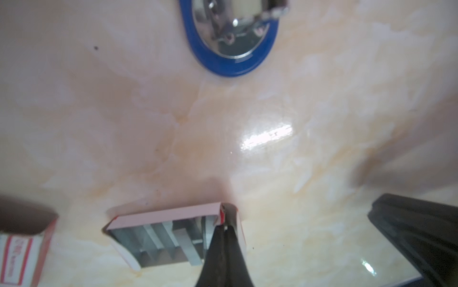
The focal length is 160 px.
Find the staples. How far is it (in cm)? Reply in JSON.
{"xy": [161, 238], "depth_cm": 9.6}
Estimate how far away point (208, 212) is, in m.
0.090
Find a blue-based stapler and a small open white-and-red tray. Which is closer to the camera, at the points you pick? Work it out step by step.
Blue-based stapler: at (230, 67), depth ≈ 6.6 cm
Small open white-and-red tray: at (168, 214), depth ≈ 9.5 cm
Comparison: 6.6 < 9.5
Closer to the camera: blue-based stapler
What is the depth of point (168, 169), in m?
0.090
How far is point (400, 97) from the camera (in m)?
0.090
